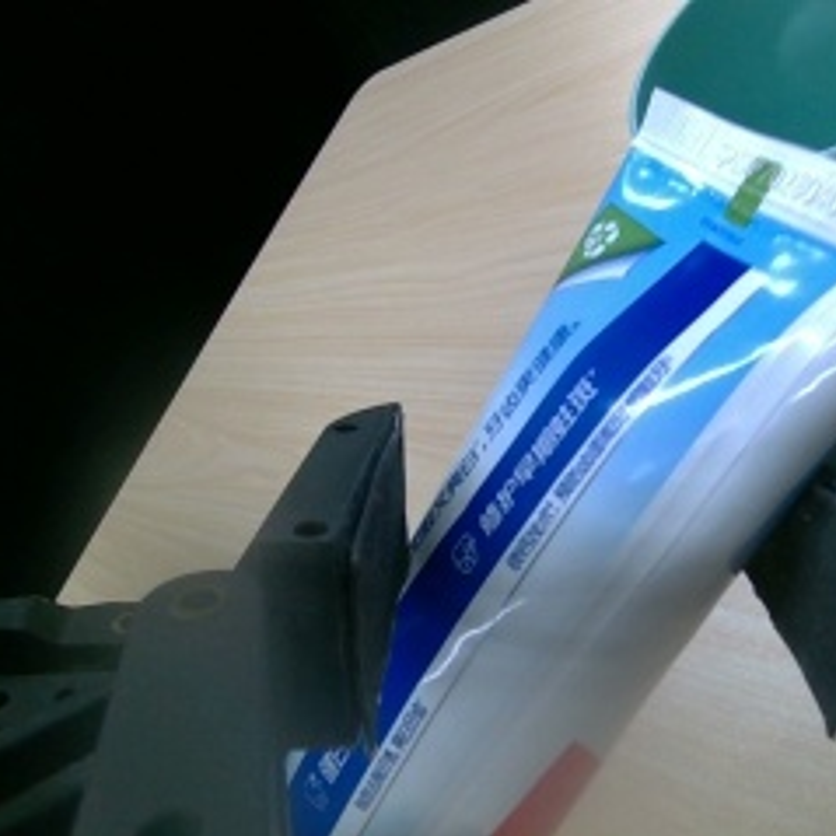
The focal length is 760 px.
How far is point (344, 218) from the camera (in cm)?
52.1
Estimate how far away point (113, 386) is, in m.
1.23
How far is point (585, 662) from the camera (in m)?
0.10
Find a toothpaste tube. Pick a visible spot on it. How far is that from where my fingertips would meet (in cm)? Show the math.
Where the fingertips would meet: pixel (566, 463), depth ≈ 11.2 cm
Toothpaste tube: pixel (767, 271), depth ≈ 8.0 cm
Ahead = object depth - fingertip depth = 8.0 - 11.2 = -3.2 cm
Right of the fingertips ≈ 1.9 cm
Down from the fingertips ≈ -2.2 cm
Total distance = √(ahead² + right² + down²) = √((-3.2)² + 1.9² + (-2.2)²) = 4.3 cm
